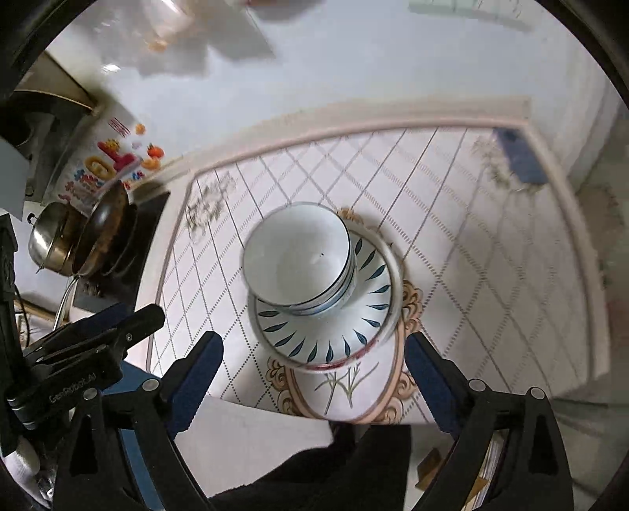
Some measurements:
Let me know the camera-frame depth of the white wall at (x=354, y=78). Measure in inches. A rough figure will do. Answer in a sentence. The distance between the lens and the white wall at (x=354, y=78) is 14 inches.
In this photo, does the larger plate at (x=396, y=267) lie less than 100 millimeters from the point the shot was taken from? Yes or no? no
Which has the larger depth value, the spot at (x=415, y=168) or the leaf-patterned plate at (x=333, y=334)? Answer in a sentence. Of the pair the spot at (x=415, y=168) and the leaf-patterned plate at (x=333, y=334), the one farther out is the spot at (x=415, y=168).
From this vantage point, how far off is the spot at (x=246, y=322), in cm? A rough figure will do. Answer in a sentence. Measured from the camera, the spot at (x=246, y=322) is 36 centimeters away.
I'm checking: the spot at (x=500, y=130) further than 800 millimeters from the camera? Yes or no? no
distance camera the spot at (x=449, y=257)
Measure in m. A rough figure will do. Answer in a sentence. The distance from the camera to the spot at (x=449, y=257) is 0.30 meters.
